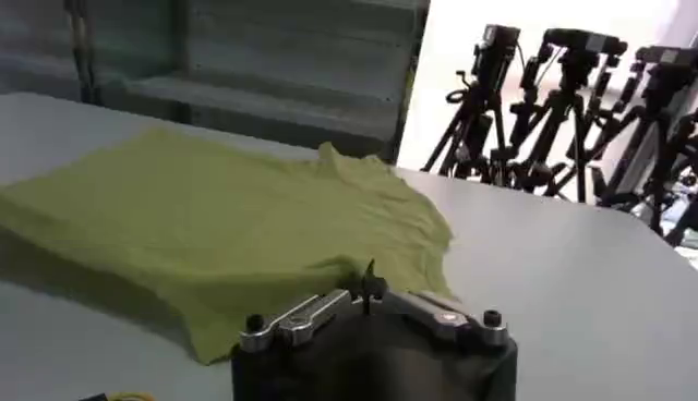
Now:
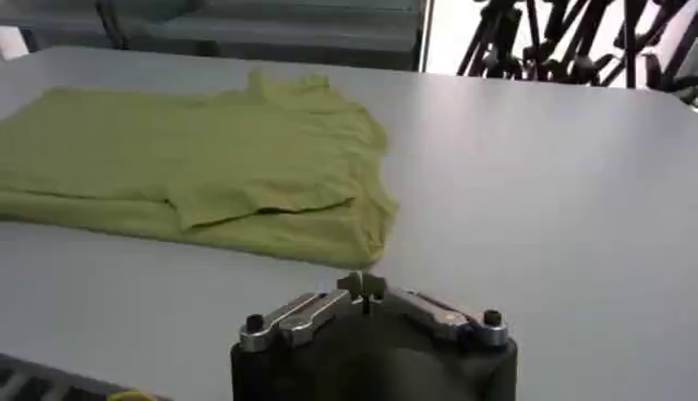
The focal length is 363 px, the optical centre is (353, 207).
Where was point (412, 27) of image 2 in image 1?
[393, 118]
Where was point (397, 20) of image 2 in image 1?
[379, 109]
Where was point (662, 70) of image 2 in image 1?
[606, 183]
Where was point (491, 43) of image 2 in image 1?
[462, 141]
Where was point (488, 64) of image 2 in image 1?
[458, 160]
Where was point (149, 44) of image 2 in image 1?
[124, 97]
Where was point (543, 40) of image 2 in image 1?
[508, 145]
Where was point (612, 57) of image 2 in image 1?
[565, 165]
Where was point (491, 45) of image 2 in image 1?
[462, 143]
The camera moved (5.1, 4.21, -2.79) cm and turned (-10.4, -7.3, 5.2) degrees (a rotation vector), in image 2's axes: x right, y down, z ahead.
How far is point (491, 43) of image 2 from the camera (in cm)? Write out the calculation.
Same point in image 1: (462, 141)
Lens distortion: small
Corrected for the turn = (462, 141) rotated by (10.4, 7.3, -5.2) degrees = (512, 51)
Shift in x = 512 - 491 = 21 px
Pixels from centre = 512 - 353 = 159 px
Depth = (focal length * move right - pixels from centre * move ahead) / shift = (363 * 5.1 - 159 * (-2.79)) / 21 = (1851.3 - (-443.61)) / 21 = 2294.91 / 21 = 109.3 cm
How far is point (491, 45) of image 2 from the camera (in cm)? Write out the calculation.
Same point in image 1: (462, 143)
Lens distortion: small
Corrected for the turn = (462, 143) rotated by (10.4, 7.3, -5.2) degrees = (512, 54)
Shift in x = 512 - 491 = 21 px
Pixels from centre = 512 - 353 = 159 px
Depth = (focal length * move right - pixels from centre * move ahead) / shift = (363 * 5.1 - 159 * (-2.79)) / 21 = (1851.3 - (-443.61)) / 21 = 2294.91 / 21 = 109.3 cm
